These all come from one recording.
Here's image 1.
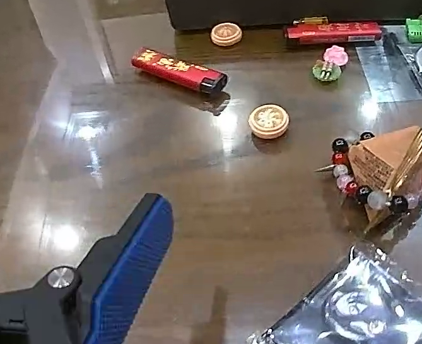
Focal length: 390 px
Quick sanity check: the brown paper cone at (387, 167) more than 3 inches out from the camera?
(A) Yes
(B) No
A

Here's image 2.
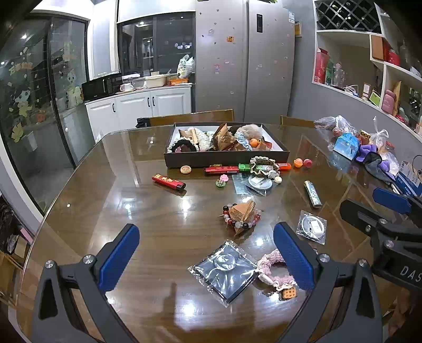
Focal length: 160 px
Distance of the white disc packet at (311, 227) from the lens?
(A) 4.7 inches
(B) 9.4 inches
B

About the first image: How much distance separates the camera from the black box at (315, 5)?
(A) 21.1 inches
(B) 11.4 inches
B

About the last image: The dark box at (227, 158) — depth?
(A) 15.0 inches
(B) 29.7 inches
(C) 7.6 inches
A

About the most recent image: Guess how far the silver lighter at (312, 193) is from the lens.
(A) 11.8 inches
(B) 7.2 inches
A

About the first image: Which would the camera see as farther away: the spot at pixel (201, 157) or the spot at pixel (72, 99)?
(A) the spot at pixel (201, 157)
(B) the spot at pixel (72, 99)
B

